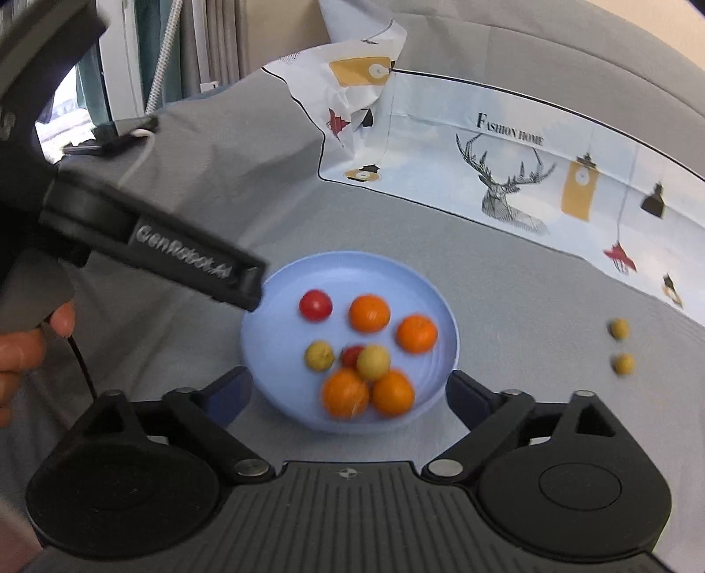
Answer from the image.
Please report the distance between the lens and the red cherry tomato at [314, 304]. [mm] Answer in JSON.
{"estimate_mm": 309}
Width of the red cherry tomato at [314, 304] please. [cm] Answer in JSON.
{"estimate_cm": 3.1}
